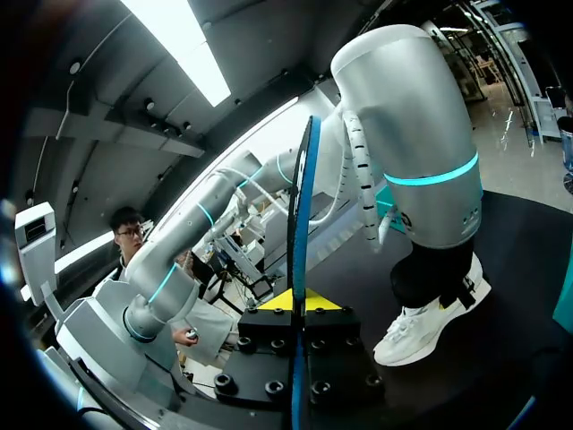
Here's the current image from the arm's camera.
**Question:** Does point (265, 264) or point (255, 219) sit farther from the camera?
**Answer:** Point (255, 219), it's more distant.

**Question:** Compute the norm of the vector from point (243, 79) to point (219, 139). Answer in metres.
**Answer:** They're about 1.69 m apart.

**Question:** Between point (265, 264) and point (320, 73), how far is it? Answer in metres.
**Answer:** About 5.15 m apart.

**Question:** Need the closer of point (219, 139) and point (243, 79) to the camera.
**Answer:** Point (243, 79) is the nearer one.

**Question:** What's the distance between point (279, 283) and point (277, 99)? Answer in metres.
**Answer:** It's about 4.67 m.

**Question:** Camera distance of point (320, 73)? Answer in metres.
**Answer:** Depth: 3.98 m.

